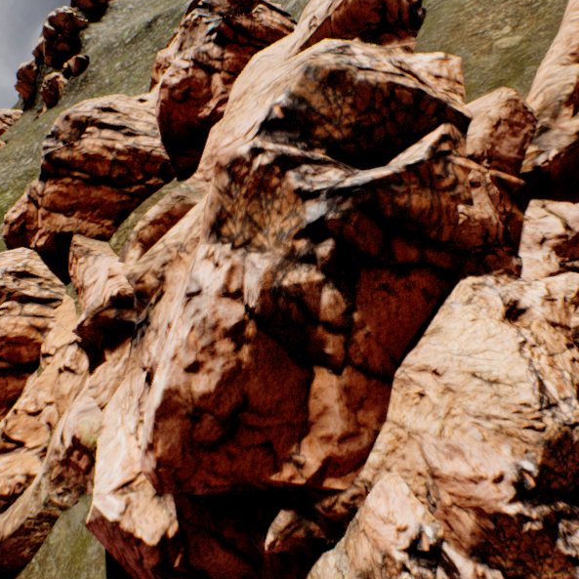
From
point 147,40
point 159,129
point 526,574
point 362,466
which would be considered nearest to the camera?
point 526,574

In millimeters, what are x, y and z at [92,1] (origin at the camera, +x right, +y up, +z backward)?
(-39212, 57278, -61862)

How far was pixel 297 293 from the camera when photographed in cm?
803

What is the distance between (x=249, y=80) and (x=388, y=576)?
1012 inches

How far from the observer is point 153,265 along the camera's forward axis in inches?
619

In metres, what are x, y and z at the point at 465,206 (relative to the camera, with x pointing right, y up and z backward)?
(4.90, 2.31, -8.71)

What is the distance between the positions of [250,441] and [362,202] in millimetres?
6936

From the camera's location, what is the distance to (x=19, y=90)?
66436mm

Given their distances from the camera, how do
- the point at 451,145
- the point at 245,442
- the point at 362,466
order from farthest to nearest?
the point at 451,145 → the point at 245,442 → the point at 362,466

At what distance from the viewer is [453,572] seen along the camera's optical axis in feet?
19.6

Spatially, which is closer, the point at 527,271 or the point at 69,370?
the point at 527,271

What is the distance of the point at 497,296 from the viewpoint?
26.9 feet

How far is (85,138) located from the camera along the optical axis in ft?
85.0

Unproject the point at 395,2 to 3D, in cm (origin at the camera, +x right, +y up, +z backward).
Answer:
(597, 1607, -1744)

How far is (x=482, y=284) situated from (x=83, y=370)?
20574 millimetres

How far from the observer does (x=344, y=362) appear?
7.91 metres

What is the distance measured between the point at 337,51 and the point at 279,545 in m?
15.0

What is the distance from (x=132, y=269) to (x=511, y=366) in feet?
56.2

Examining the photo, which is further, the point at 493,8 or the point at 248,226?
the point at 493,8

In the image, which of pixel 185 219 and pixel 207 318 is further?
pixel 185 219

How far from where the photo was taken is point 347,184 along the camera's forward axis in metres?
8.19

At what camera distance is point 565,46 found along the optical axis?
1076 cm

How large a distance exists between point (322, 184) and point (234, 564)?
11339 mm
